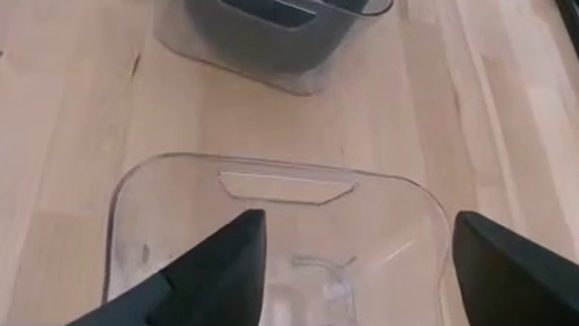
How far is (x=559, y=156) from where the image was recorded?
18.50 inches

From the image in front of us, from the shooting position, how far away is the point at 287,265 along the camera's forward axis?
1.092 feet

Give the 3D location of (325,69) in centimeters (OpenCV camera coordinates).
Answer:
(3.1, -8.0, 42.7)

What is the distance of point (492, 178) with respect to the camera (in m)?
0.428

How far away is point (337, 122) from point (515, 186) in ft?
0.565

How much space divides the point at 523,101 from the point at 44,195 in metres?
0.435

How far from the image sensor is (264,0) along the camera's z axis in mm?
319

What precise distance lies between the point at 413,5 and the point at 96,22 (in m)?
0.308

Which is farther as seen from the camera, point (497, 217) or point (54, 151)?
point (497, 217)

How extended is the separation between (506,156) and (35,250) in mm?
382

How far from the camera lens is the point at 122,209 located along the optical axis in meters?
0.317

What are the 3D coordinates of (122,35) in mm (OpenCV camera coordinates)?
(-125, -96, 380)

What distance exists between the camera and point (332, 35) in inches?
13.65

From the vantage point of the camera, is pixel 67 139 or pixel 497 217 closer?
pixel 67 139

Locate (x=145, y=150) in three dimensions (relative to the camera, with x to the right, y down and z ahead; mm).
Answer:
(-97, -9, 341)

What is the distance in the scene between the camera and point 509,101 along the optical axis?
48.5cm

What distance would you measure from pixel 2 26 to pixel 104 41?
67 millimetres

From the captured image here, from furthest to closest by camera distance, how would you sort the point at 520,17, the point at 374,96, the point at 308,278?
the point at 520,17
the point at 374,96
the point at 308,278

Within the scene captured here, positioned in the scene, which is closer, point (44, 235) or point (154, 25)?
point (44, 235)

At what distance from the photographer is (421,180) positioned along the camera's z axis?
0.403 m

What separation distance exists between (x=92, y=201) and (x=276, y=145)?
134 mm

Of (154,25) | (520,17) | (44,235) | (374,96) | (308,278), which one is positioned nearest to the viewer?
(44,235)

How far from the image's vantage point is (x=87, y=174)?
1.053 feet
